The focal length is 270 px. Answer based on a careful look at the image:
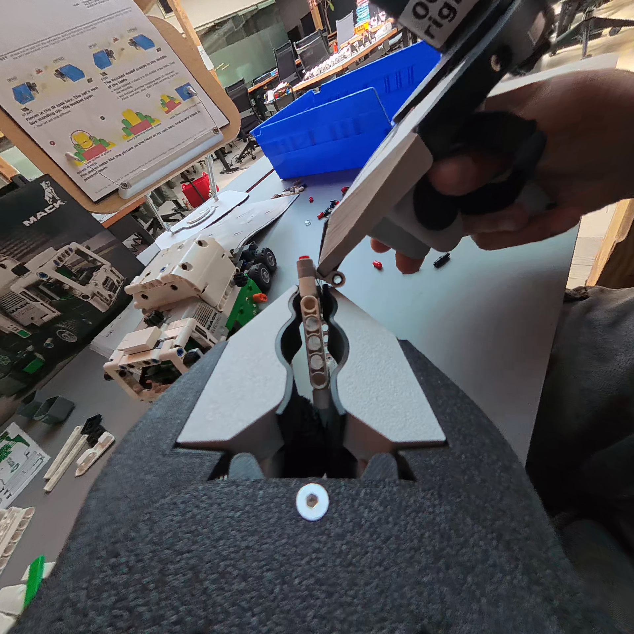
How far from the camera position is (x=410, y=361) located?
0.287 ft

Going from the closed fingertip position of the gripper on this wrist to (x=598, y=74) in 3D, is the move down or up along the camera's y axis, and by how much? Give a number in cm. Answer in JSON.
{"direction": "up", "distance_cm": 9.3}

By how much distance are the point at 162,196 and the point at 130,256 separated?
355.9cm

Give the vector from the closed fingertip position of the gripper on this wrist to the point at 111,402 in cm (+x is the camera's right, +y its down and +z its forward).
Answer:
(-22.2, 10.6, 13.5)

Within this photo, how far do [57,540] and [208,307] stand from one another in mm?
207

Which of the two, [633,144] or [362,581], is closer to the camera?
[362,581]

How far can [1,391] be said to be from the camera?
0.34 metres

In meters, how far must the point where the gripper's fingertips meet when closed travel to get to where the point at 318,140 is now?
0.42

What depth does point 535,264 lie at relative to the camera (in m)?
0.20

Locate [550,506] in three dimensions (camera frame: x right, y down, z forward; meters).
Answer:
(0.236, 0.192, 0.269)

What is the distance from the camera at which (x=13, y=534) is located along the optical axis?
213 mm

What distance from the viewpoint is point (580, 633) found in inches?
1.49

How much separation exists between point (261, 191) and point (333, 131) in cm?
22.1

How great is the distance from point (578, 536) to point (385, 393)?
29.3 centimetres

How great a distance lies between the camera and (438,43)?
158 millimetres

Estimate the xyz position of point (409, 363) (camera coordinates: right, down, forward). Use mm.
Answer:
(30, 15, 87)

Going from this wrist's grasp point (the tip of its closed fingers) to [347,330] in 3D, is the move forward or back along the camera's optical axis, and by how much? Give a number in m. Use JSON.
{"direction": "back", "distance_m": 0.051}

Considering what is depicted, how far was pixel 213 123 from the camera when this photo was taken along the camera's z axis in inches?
19.79

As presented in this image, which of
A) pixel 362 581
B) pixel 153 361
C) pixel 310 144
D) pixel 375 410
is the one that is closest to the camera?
pixel 362 581

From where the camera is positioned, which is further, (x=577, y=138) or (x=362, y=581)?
(x=577, y=138)

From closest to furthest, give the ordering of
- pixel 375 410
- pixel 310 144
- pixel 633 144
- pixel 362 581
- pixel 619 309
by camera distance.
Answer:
pixel 362 581
pixel 375 410
pixel 633 144
pixel 619 309
pixel 310 144

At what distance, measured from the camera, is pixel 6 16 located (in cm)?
40.6

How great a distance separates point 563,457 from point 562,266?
7.69 inches

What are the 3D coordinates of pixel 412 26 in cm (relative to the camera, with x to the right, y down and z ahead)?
(5.5, -16.7, 15.3)

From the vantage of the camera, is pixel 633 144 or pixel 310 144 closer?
pixel 633 144

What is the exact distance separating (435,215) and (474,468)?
0.11m

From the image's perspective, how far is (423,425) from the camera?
0.222ft
